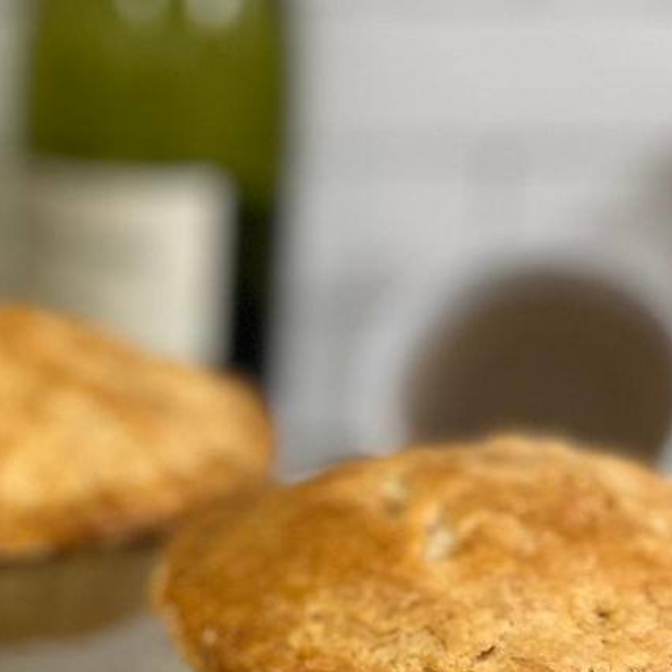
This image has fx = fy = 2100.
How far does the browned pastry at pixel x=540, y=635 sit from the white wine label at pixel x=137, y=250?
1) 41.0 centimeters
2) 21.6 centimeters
2
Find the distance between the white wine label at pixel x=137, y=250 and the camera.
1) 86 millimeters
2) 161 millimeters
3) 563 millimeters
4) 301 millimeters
3
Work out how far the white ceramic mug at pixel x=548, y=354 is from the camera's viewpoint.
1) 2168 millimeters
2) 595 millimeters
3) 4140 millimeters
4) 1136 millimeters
2
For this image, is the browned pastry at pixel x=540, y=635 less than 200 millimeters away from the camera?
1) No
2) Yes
1
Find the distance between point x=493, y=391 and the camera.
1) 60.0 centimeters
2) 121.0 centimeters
1
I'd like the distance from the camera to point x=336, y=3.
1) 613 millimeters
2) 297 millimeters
1
